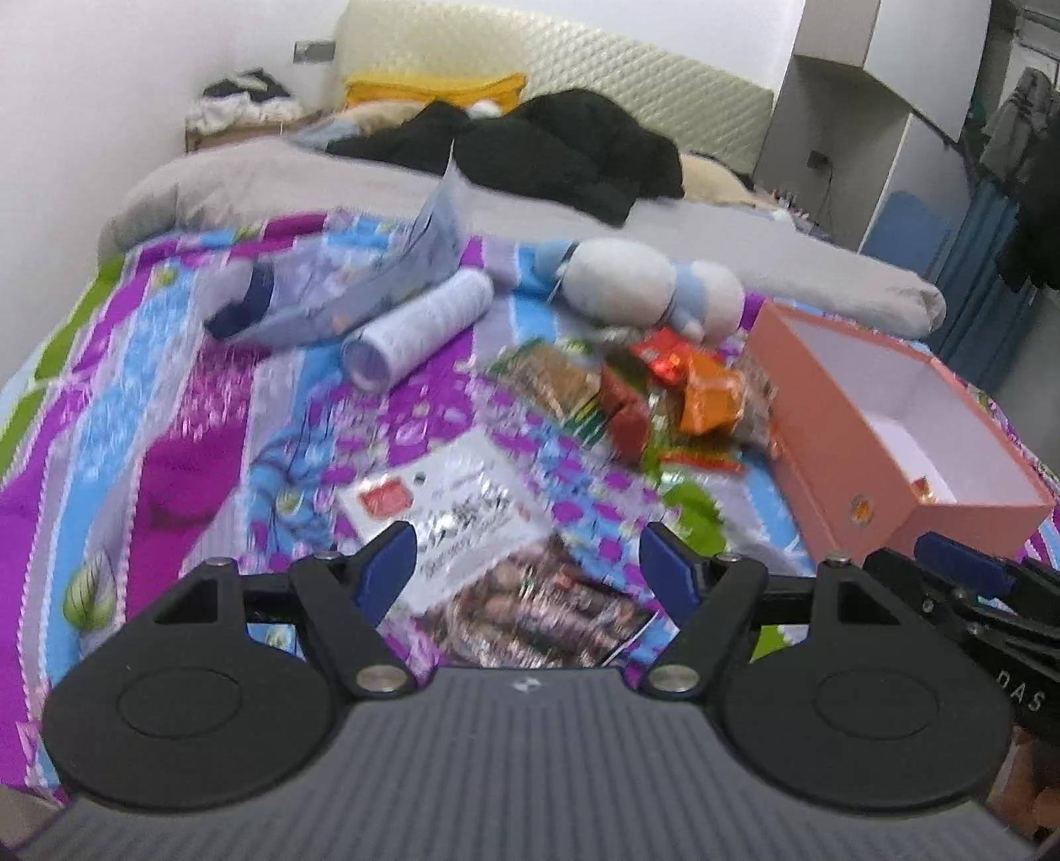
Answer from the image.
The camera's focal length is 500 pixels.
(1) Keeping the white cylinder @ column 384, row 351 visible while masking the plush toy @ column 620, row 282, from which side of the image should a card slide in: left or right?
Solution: right
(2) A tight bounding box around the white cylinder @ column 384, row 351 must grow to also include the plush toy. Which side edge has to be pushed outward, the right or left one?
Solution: right
